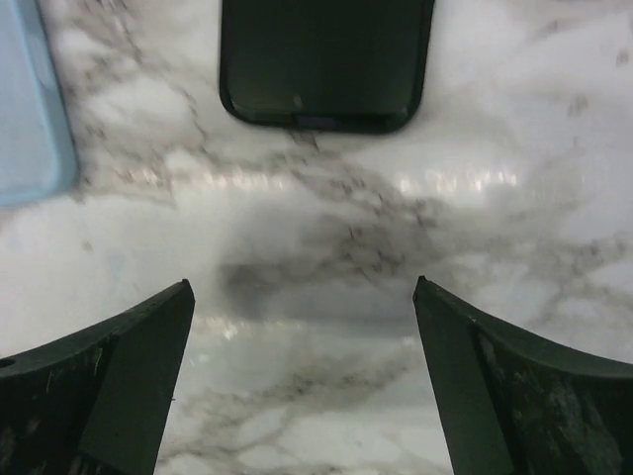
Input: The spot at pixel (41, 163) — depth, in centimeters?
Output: 16.5
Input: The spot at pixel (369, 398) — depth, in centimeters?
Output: 17.3
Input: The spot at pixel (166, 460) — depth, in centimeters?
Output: 19.0
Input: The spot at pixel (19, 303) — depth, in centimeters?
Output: 18.2
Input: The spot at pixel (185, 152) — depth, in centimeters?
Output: 16.1
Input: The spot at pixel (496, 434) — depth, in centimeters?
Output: 8.3
